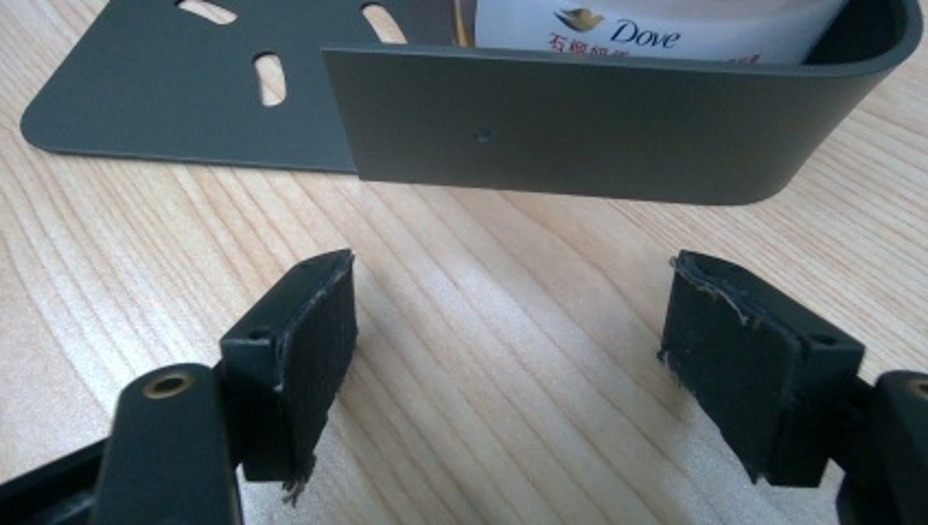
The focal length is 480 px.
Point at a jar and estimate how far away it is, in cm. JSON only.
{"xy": [659, 29], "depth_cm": 8.7}
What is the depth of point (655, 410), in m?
0.10
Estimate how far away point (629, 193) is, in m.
0.12
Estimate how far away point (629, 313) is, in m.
0.11
